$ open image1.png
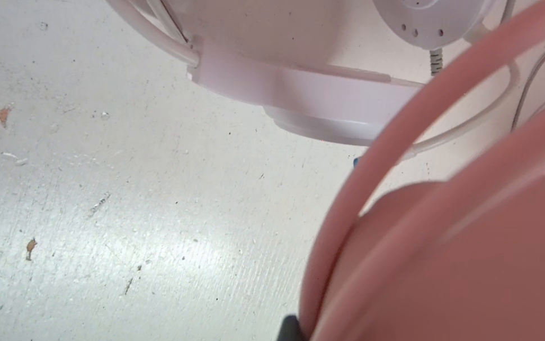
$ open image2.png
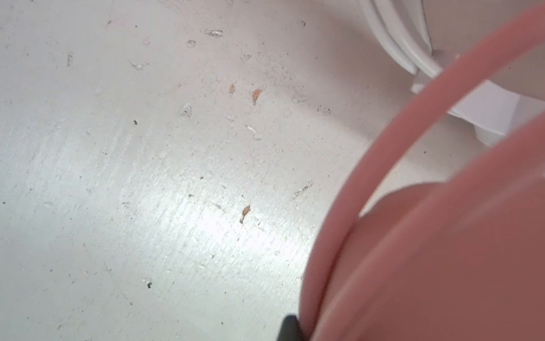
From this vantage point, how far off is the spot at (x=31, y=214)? roughly 7.8 inches
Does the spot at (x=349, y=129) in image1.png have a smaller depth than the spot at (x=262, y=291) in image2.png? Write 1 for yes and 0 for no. 1
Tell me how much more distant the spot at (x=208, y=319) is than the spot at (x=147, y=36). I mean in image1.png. roughly 3.7 inches
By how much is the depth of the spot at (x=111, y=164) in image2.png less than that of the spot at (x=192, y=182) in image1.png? 1.6 inches
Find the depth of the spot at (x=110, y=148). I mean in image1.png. roughly 8.1 inches
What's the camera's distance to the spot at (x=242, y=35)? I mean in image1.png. roughly 8.6 inches
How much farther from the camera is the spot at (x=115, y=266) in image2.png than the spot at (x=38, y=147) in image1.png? 1.1 inches
